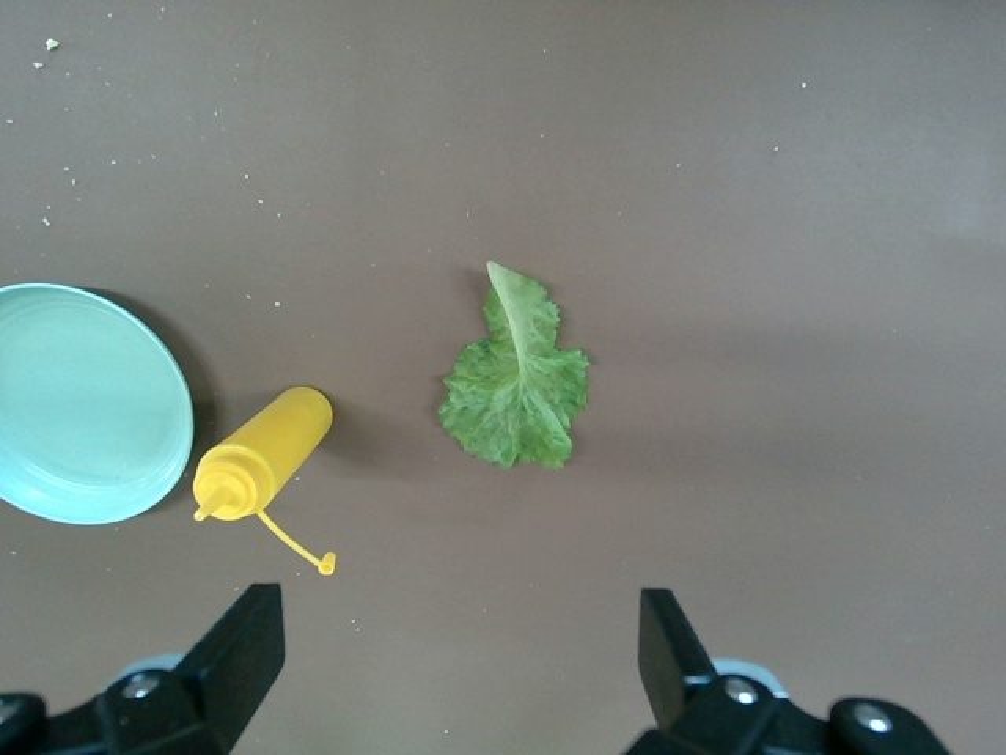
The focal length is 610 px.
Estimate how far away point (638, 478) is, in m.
0.518
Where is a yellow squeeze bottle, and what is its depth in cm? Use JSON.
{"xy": [242, 472], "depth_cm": 35.5}
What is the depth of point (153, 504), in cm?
49.3
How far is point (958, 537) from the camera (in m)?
0.538
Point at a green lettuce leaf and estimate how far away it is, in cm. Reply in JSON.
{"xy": [514, 386], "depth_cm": 47.3}
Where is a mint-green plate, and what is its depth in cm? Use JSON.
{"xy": [96, 405], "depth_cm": 49.0}
